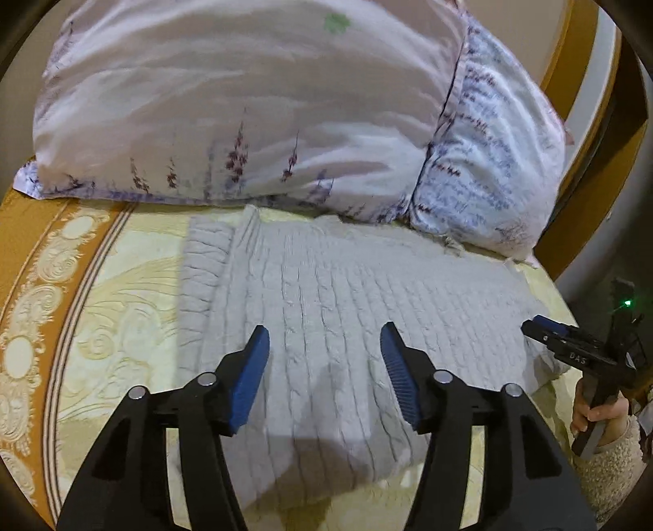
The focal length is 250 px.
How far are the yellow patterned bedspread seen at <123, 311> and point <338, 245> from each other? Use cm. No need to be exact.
20 cm
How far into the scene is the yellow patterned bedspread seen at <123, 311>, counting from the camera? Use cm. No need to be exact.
13 cm
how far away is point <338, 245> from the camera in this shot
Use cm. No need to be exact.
25 cm
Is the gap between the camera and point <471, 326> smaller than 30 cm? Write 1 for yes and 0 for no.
1
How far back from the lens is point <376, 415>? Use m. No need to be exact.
0.13 m
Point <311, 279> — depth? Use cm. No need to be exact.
20 cm
